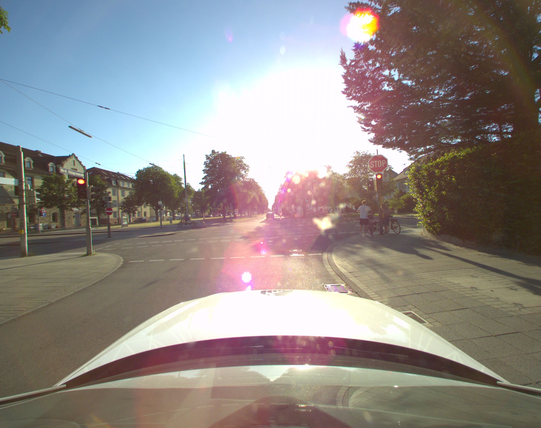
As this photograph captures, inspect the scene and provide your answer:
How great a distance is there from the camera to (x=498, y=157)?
4974 millimetres

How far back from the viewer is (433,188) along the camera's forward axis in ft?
23.3

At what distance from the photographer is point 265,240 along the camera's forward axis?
35.3ft

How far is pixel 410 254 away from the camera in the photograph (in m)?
5.89

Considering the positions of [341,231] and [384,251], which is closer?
[384,251]

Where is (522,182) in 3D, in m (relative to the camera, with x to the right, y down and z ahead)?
(5.66, -0.69, 4.62)

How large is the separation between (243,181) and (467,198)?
143 ft

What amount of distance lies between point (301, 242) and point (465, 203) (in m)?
6.02

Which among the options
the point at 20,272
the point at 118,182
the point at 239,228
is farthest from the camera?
the point at 118,182

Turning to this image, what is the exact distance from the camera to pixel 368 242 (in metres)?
8.34

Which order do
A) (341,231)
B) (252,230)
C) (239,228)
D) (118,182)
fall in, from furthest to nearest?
(118,182), (239,228), (252,230), (341,231)

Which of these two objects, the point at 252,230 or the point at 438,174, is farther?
the point at 252,230

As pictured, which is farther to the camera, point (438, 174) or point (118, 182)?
point (118, 182)

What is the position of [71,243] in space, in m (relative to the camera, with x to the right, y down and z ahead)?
(-13.28, 1.98, 13.23)

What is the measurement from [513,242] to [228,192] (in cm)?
3582

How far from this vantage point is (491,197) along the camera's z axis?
527cm

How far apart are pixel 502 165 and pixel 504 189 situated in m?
0.60

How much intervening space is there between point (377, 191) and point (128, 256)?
33.7 m

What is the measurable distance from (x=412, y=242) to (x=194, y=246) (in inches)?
366

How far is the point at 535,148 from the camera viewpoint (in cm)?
465

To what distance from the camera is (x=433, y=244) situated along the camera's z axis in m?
6.99

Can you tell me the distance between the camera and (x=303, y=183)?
36847mm

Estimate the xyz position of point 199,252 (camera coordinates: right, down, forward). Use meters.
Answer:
(-3.03, 1.59, 8.15)
